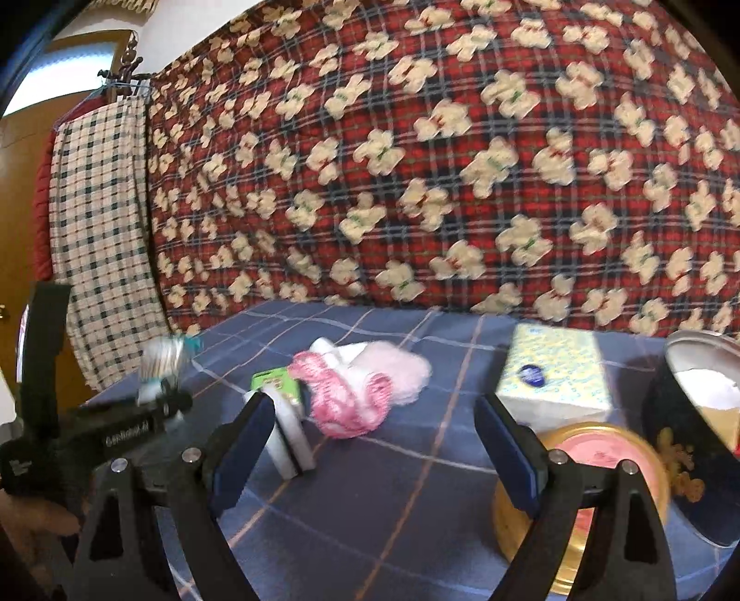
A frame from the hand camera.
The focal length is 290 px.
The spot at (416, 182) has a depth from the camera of 36.3 centimetres.
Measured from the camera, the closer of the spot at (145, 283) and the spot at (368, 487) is the spot at (368, 487).
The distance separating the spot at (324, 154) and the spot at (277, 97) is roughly 17.6 centimetres.
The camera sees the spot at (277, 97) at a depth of 38.5 centimetres.
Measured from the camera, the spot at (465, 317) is 41.8 centimetres away.
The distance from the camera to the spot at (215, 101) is 43.3 centimetres.
